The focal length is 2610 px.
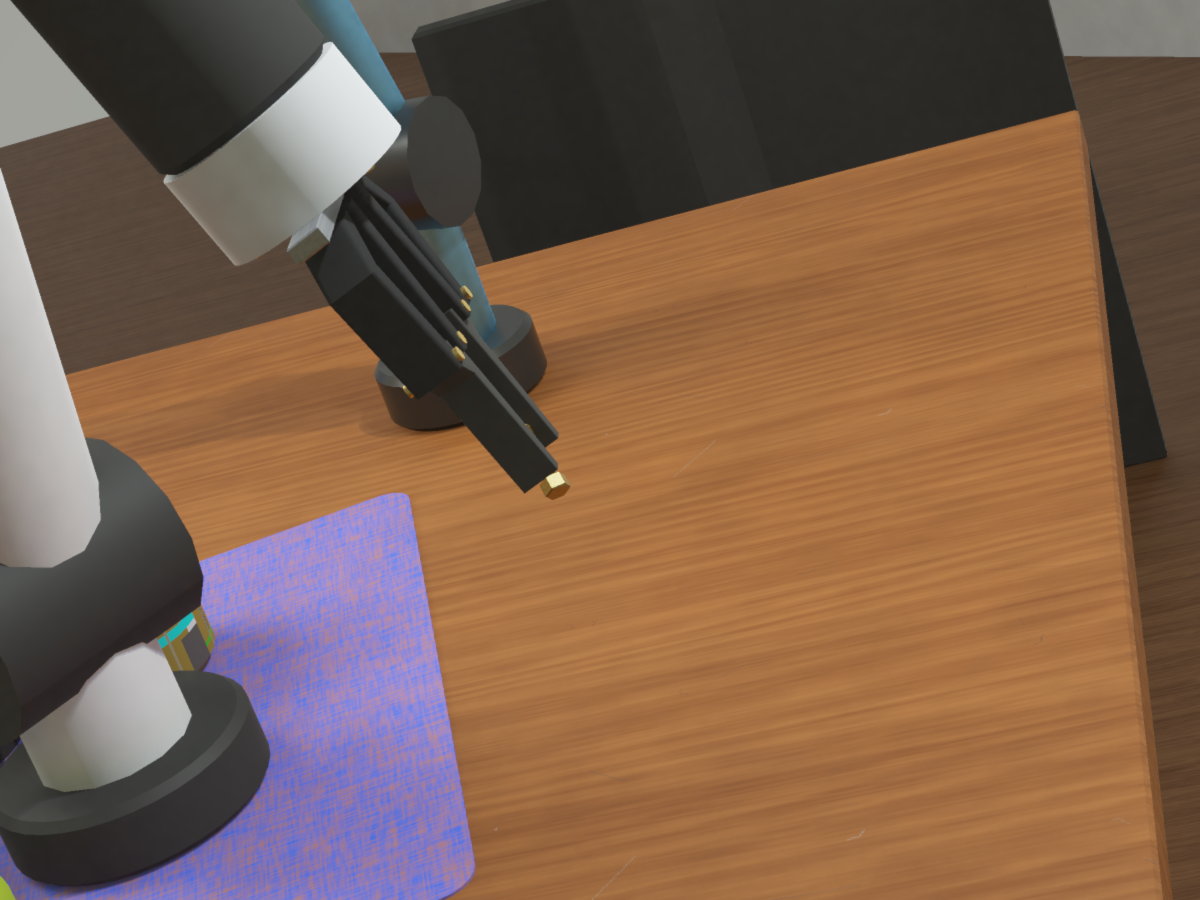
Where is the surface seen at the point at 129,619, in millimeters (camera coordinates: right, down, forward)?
(-202, 73, 1120)

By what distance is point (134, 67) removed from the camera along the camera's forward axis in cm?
75.5

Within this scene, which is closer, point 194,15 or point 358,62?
point 194,15

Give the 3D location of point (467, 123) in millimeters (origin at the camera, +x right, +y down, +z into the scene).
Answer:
(-74, -182, 1458)

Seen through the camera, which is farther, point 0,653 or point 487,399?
point 0,653

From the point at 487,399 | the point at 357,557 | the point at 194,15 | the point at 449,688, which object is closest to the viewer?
the point at 194,15

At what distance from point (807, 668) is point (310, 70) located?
43.1 centimetres

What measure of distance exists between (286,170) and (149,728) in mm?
441

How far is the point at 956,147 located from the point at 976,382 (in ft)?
1.143

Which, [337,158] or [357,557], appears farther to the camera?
[357,557]

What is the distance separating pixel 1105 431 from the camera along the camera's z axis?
1213 millimetres

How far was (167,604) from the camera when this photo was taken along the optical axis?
113.5 cm

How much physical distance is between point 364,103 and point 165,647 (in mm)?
543

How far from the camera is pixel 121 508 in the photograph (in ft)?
3.674

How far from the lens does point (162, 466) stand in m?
1.567

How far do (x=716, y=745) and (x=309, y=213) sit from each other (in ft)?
1.265

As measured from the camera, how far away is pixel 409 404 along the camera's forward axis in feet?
4.828

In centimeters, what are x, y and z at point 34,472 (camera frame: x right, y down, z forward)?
(-23.3, 0.9, 107.3)

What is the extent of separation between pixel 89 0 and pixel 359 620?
22.87 inches

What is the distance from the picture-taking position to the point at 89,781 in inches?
44.83

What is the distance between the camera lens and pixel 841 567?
1178mm

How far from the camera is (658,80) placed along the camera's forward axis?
269.6 centimetres

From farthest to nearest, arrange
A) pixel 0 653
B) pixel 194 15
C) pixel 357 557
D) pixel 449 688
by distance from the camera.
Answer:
pixel 357 557 > pixel 449 688 > pixel 0 653 > pixel 194 15
